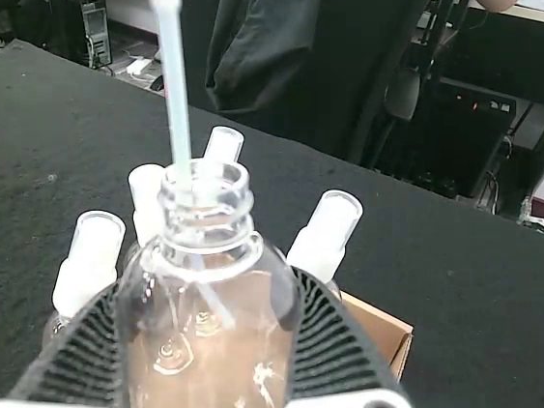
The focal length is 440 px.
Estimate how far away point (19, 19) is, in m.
1.56
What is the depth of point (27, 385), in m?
0.08
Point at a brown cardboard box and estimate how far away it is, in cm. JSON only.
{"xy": [390, 335], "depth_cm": 25.4}
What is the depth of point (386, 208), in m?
0.39
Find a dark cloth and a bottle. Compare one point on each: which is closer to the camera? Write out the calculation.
Dark cloth: at (47, 139), depth ≈ 44.5 cm
Bottle: at (209, 298), depth ≈ 10.4 cm
Depths: 10.4 < 44.5
Closer: bottle
